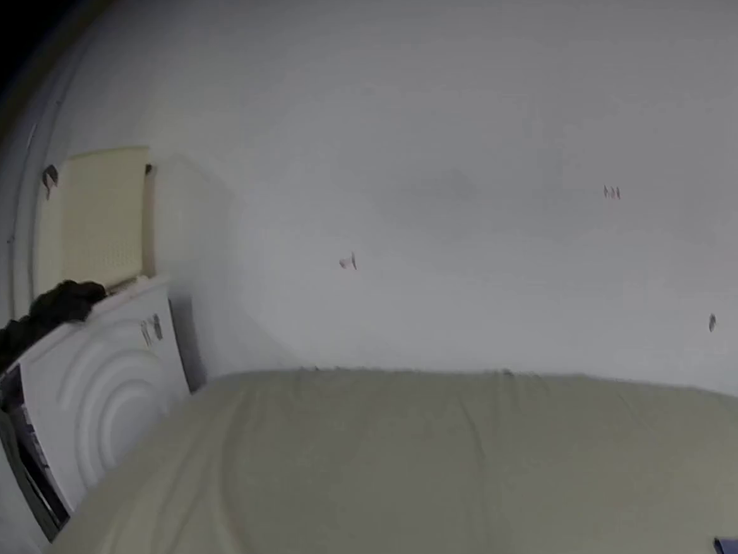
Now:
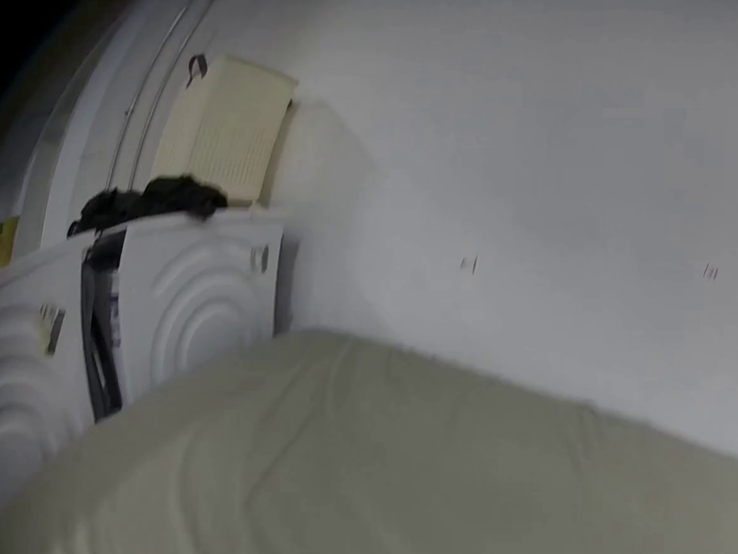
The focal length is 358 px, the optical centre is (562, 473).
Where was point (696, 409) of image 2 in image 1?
[634, 347]
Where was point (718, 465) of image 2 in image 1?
[668, 406]
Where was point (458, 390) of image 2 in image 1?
[355, 400]
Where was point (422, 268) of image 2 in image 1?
[305, 281]
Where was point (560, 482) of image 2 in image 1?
[457, 482]
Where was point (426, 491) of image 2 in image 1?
[304, 538]
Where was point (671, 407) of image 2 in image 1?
[605, 351]
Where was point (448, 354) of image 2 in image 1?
[355, 361]
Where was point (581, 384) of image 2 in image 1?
[499, 352]
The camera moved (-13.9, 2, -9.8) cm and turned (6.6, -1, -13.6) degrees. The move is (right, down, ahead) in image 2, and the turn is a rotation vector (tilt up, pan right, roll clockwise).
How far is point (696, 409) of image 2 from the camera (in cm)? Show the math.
In image 1: (634, 347)
Lens distortion: too large to triangulate
Depth by eye ≈ 104.7 cm
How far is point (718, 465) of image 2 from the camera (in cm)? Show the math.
In image 1: (668, 406)
Lens distortion: too large to triangulate
Depth by eye ≈ 89.9 cm
